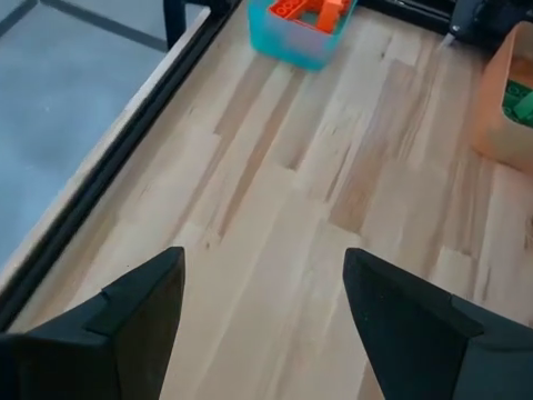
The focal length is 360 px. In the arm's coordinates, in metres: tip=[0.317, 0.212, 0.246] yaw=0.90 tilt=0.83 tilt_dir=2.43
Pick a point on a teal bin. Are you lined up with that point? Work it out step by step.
Teal bin: pixel (295, 43)
Where the gripper would land if lowered vertically: (237, 349)
Gap right in the picture ≈ 0.075 m
Gap up in the picture ≈ 0.370 m
Picture right, in the arm's axes = (cos(yaw), sin(yaw)) = (cos(0.90), sin(0.90)) = (0.622, 0.783)
Picture up, in the arm's axes = (-sin(yaw), cos(yaw)) = (-0.783, 0.622)
Move = gap right × picture right + gap up × picture up = 0.075 × (0.622, 0.783) + 0.370 × (-0.783, 0.622) = (-0.243, 0.289) m
Target = tip + move = (0.317, 0.212) + (-0.243, 0.289) = (0.074, 0.501) m
Length of the move = √((-0.243)² + 0.289²) = 0.378 m
Lined up (within 0.02 m)? 0.378 ≥ 0.02, so no
